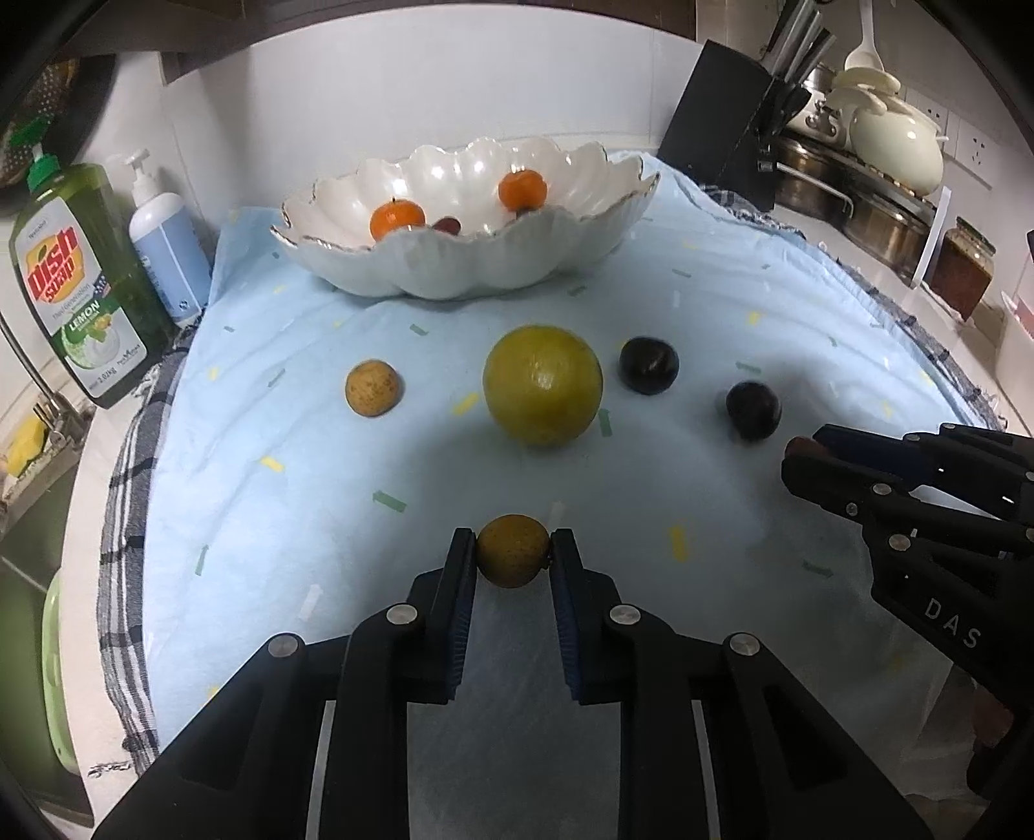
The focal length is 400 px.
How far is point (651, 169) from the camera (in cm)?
38.7
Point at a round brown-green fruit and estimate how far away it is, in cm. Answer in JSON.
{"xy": [543, 377], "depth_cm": 13.9}
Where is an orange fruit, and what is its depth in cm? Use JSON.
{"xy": [396, 214], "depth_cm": 26.9}
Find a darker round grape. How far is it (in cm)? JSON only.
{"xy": [647, 366], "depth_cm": 17.1}
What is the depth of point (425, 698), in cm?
6.3
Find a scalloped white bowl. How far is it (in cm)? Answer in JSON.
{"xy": [598, 196], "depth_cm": 28.3}
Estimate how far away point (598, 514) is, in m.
0.144
